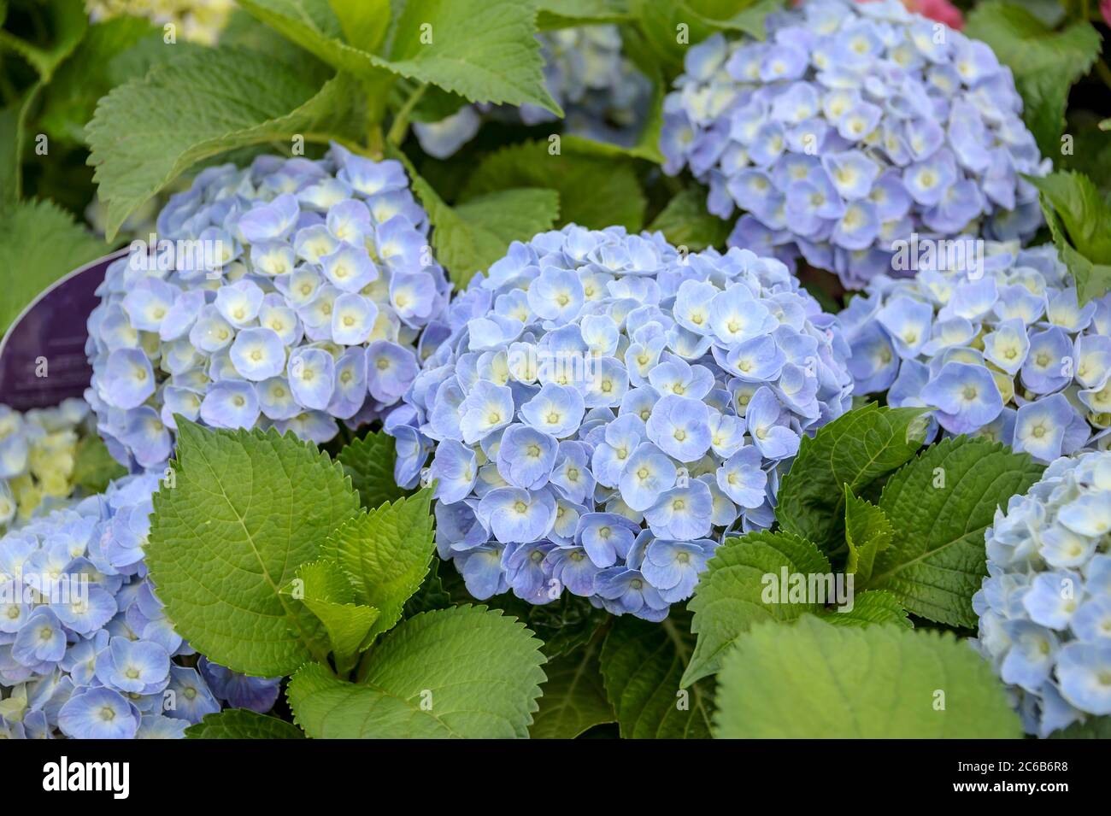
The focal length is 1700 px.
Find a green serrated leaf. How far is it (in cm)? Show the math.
Position in the image: (859, 686)
Edges: (719, 679), (1006, 693)
Size in pixels = √((1006 − 719)² + (693 − 679)²) = 287 px
Actual size ≈ 10.5 cm
Distance = focal length × actual size / size in pixels = 1700 × 10.5 / 287 = 62.2 cm
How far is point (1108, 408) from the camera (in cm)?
73.1
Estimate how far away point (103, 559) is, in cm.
72.6
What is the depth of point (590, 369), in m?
0.700
